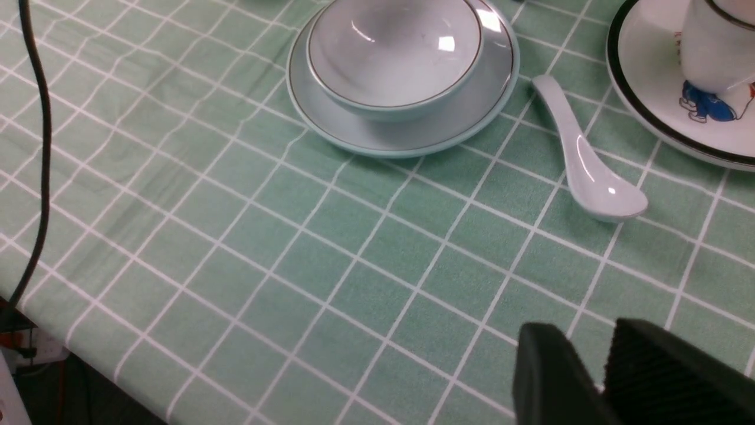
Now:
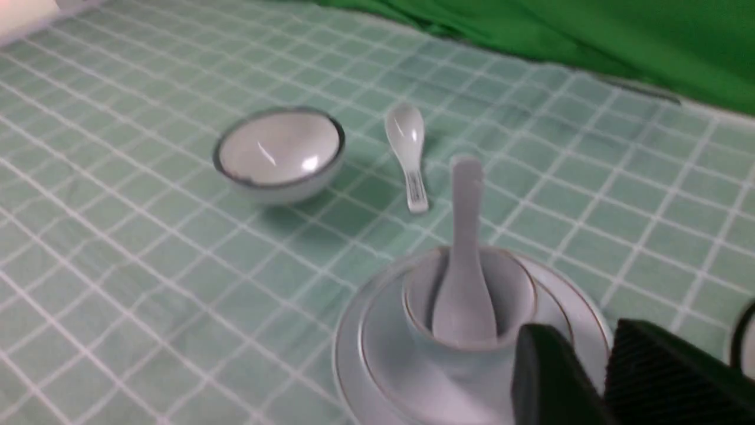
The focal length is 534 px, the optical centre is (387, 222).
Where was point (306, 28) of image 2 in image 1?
out of view
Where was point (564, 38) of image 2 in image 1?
out of view
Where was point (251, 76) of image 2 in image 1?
out of view
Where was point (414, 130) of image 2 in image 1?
out of view
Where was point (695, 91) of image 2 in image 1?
out of view
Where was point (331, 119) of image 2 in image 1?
out of view
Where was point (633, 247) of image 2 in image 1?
out of view
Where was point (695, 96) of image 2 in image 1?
out of view
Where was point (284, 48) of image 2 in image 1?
out of view
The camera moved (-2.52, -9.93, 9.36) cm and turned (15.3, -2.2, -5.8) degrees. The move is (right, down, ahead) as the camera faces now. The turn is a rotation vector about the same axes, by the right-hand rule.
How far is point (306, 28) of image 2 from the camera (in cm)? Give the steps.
Match in image 1: out of view, so can't triangulate
Depth by eye ≈ 71.7 cm
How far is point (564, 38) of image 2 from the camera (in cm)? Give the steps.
Match in image 1: out of view, so can't triangulate
Depth by eye ≈ 58.9 cm
